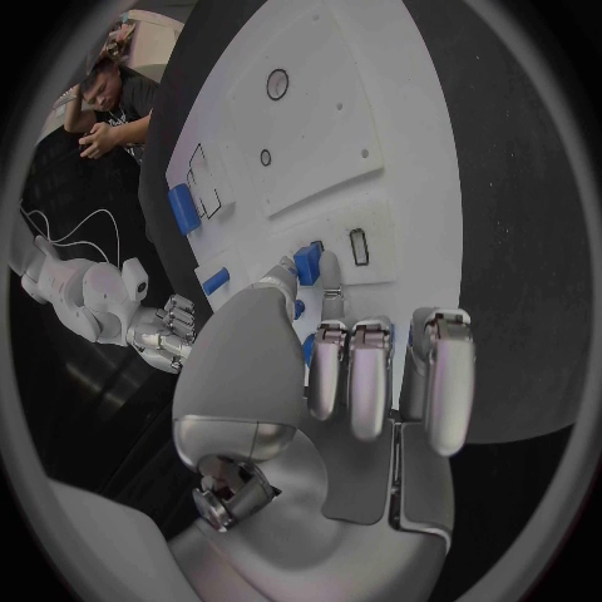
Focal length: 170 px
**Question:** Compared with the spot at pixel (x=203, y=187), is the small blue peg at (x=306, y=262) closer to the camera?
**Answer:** yes

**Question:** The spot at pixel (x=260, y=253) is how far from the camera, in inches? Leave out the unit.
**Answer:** 7.5

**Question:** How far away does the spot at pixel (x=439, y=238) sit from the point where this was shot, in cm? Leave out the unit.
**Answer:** 9.3

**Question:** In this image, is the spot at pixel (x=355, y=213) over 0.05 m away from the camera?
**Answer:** yes

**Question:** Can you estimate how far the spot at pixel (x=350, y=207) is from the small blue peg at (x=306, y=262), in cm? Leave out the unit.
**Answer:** 4.6

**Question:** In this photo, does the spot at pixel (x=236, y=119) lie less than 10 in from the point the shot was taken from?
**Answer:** yes

